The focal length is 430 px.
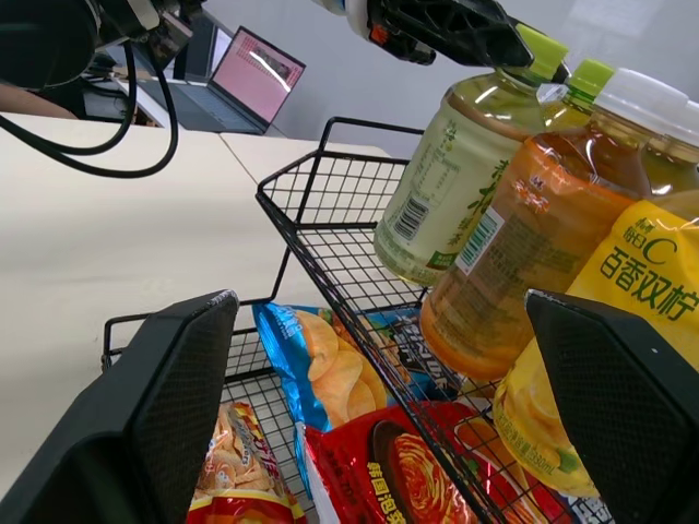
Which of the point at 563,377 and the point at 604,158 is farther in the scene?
the point at 604,158

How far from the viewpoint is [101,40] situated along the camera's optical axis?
24.0cm

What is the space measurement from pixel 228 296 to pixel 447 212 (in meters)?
0.186

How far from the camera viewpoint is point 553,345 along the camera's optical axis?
9.3 centimetres

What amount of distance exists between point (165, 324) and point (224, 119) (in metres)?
1.134

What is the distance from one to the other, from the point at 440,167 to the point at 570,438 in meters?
0.187

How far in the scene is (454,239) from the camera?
0.883 feet

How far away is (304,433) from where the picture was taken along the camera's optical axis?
0.860ft

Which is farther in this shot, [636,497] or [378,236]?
[378,236]

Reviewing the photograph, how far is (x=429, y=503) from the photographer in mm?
255

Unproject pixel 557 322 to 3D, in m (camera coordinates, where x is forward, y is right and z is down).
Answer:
(0.092, 0.044, 0.012)

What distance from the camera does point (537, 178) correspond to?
170 millimetres

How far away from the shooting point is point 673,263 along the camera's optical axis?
13.7 centimetres

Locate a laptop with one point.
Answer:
(263, 76)

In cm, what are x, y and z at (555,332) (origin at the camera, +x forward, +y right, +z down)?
(9.2, 4.4, 1.4)

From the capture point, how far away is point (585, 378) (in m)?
0.079

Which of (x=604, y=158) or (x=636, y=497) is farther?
(x=604, y=158)

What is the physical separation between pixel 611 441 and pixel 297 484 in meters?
0.293
